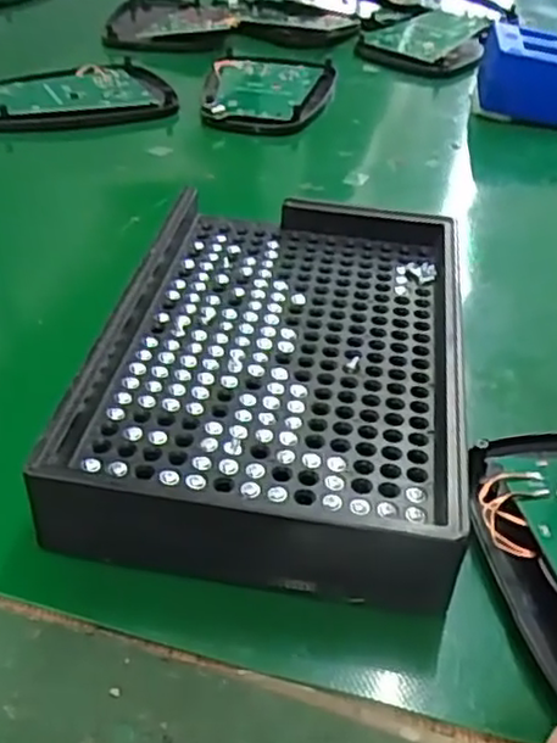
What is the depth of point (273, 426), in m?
0.199
